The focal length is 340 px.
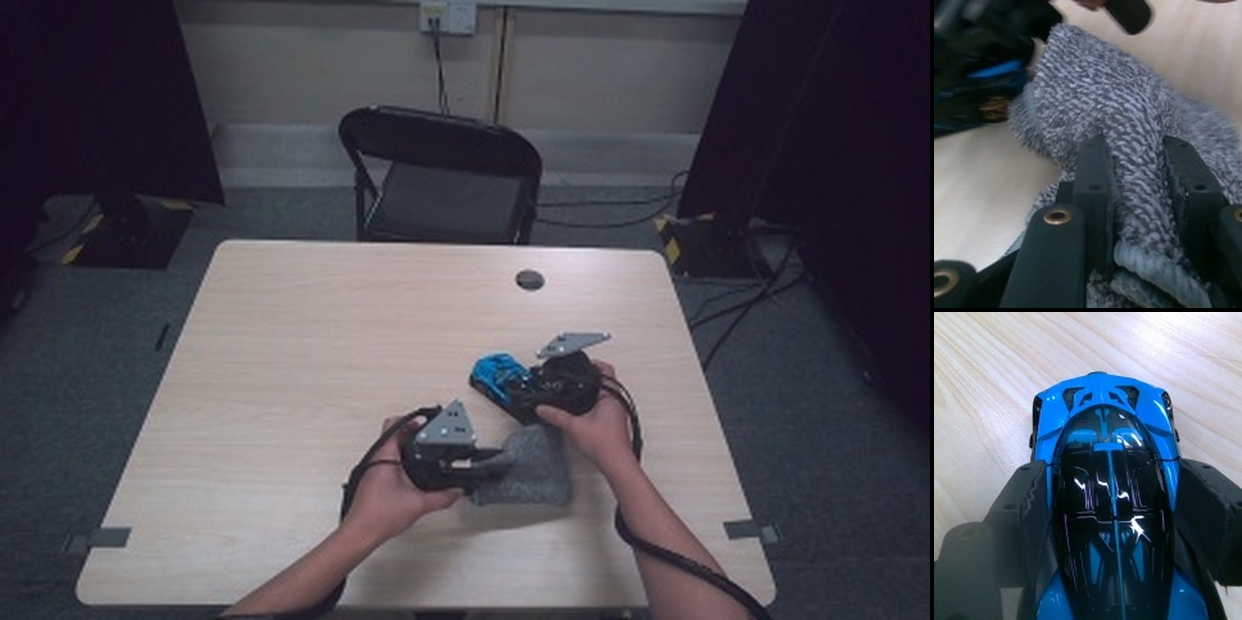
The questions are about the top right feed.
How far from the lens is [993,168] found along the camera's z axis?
7.05 inches

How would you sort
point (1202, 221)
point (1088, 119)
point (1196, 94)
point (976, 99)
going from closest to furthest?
point (1202, 221)
point (1088, 119)
point (976, 99)
point (1196, 94)

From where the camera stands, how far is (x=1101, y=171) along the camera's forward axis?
8.0 centimetres

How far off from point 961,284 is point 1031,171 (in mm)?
123

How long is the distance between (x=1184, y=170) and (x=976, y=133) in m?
0.142

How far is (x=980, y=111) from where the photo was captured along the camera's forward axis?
0.186 meters

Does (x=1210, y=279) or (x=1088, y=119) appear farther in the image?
(x=1088, y=119)

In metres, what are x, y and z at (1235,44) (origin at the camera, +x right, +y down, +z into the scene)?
(0.125, -0.093, 0.274)

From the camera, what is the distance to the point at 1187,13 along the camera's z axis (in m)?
0.297

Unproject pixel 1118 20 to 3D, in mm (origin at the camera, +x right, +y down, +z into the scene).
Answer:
(19, -85, 210)

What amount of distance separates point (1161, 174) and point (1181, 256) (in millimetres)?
22

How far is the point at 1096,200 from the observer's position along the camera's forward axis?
0.073 m

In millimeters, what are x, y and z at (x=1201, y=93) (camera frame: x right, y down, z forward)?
(80, -43, 231)

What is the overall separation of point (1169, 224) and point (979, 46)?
112 mm

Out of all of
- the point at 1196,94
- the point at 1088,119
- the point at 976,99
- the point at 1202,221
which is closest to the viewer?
the point at 1202,221

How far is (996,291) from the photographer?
2.67 inches

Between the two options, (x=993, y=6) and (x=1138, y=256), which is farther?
(x=993, y=6)

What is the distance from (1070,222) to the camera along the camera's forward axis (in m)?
0.068

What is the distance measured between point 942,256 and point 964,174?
1.69 inches

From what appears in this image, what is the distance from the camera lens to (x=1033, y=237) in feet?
0.210

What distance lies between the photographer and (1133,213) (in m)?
0.080

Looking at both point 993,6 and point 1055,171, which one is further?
point 1055,171

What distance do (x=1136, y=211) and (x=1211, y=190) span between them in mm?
18
